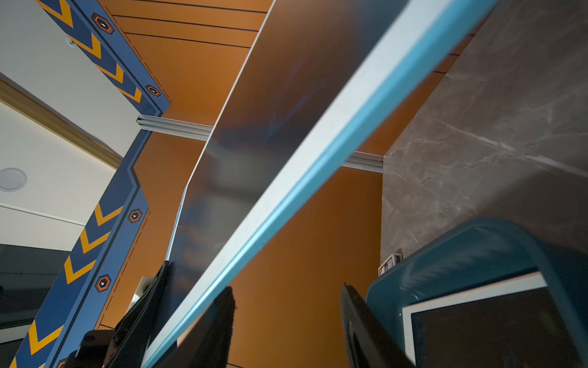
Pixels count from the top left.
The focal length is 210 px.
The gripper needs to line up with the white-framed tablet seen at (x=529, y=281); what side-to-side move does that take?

Right 20.5cm.

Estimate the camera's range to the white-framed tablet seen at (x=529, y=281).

17.5cm.

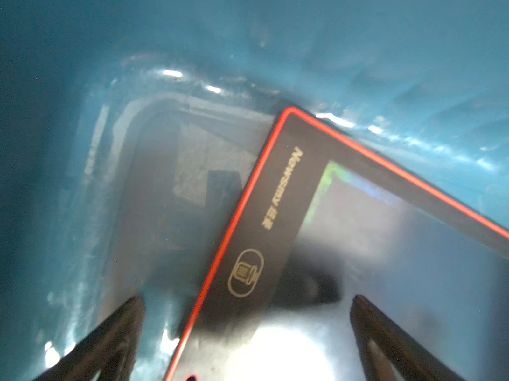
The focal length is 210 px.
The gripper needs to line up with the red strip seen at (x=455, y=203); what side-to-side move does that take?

Right 12.3cm.

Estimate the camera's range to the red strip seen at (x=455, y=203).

12.7cm.

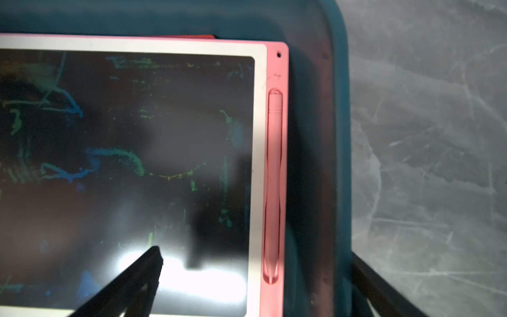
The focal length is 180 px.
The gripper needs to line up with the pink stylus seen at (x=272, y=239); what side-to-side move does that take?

Right 1.5cm.

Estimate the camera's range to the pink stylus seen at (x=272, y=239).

11.6cm.

